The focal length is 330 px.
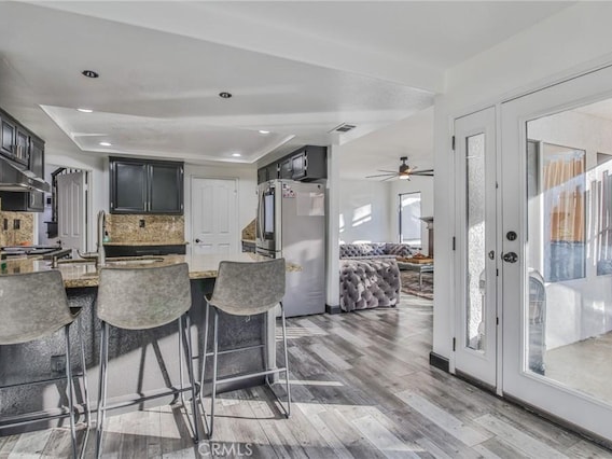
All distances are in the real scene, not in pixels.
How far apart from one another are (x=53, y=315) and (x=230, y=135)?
3110mm

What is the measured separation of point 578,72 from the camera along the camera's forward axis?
1945mm

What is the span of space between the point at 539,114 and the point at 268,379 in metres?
2.58

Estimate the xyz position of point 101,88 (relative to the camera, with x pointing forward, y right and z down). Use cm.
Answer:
(246, -156, -107)

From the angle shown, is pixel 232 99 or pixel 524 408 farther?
pixel 232 99

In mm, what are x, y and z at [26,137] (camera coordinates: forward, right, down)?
(2937, -2574, -847)

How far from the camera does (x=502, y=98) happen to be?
233 cm

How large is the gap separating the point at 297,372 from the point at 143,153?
405cm

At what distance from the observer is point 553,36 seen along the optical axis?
2.06m

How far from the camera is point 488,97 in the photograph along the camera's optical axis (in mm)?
2428

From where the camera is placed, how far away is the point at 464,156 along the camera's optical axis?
2.61 metres

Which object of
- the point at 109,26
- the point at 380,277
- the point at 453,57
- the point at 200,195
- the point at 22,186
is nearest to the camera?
the point at 109,26

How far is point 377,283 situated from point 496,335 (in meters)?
2.32

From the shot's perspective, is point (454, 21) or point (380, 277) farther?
point (380, 277)

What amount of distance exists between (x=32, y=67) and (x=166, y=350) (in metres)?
2.07

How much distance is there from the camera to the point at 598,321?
1978 millimetres

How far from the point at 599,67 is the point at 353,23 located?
136 cm

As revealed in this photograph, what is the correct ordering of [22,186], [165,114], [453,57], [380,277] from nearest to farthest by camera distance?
[22,186] → [453,57] → [165,114] → [380,277]

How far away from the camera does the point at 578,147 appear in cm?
205

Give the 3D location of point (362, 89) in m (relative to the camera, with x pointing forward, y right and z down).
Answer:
(2.63, 0.44, -1.10)

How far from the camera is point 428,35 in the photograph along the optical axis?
2.22 metres

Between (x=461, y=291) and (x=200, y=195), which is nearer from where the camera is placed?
(x=461, y=291)

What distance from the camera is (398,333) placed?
3652 millimetres
